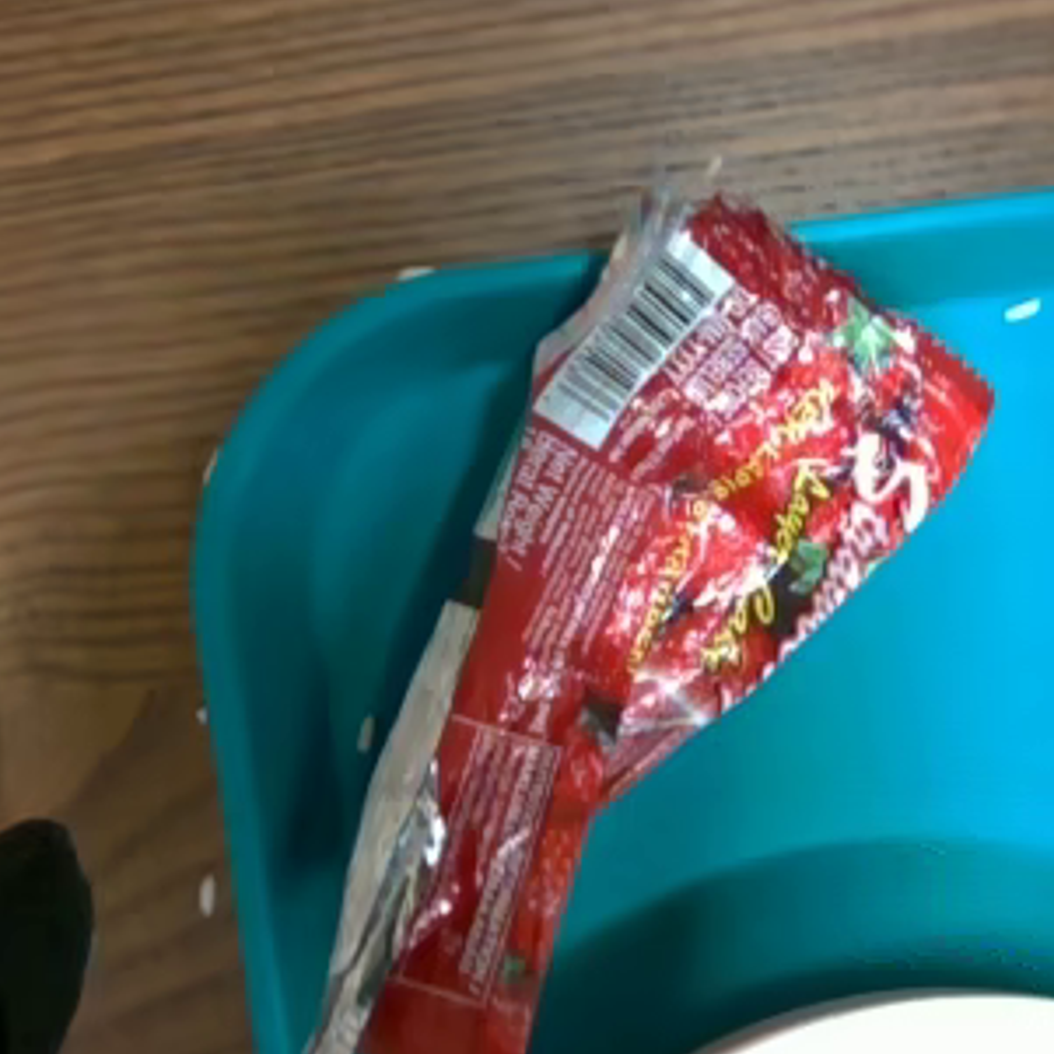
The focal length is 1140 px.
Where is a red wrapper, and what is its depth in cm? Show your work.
Pixel: (754, 428)
Edges: (325, 1012), (846, 274)
Apparent size = √((846 − 325)² + (1012 − 274)²) = 903 px
True size ≈ 12.7 cm
Depth = focal length × true size ÷ apparent size = 1140 × 12.7 ÷ 903 = 16.0 cm
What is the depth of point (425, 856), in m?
0.155
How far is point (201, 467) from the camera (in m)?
0.192
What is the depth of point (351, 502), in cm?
18.9
